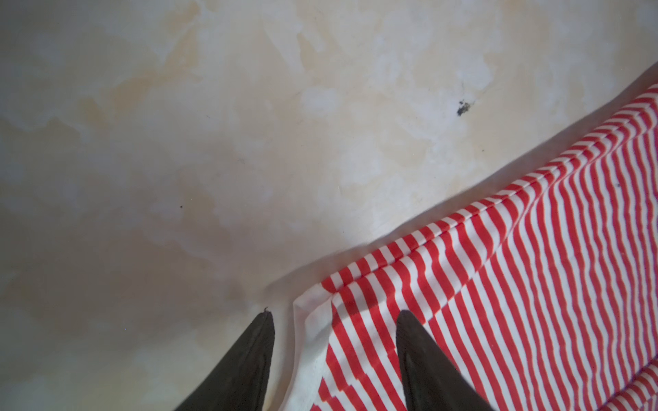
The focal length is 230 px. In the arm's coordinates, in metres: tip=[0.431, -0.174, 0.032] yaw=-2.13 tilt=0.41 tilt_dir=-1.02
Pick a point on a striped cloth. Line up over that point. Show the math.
Striped cloth: pixel (526, 280)
Where the gripper would land: (320, 305)
Error right in the picture ≈ 0.128 m
Error up in the picture ≈ -0.001 m
Picture right, in the arm's axes = (cos(yaw), sin(yaw)) = (cos(-2.13), sin(-2.13)) = (-0.531, -0.848)
Picture up, in the arm's axes = (-sin(yaw), cos(yaw)) = (0.848, -0.531)
Move = error right × picture right + error up × picture up = 0.128 × (-0.531, -0.848) + (-0.001) × (0.848, -0.531) = (-0.069, -0.108) m
New position = tip + move = (0.431, -0.174) + (-0.069, -0.108) = (0.362, -0.282) m
Distance to move = √((-0.069)² + (-0.108)²) = 0.128 m
Lined up before the move (within 0.02 m)? 0.128 ≥ 0.02, so no
